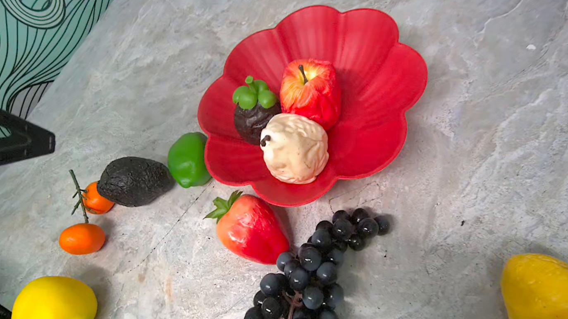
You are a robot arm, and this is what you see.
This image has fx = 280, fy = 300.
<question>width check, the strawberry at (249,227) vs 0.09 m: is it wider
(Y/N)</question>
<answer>N</answer>
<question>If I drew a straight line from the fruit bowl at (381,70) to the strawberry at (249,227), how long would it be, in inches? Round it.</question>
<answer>around 9 in</answer>
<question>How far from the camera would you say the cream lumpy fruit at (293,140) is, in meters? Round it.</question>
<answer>around 0.25 m</answer>
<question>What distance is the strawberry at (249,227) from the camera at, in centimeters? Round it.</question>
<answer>around 26 cm</answer>
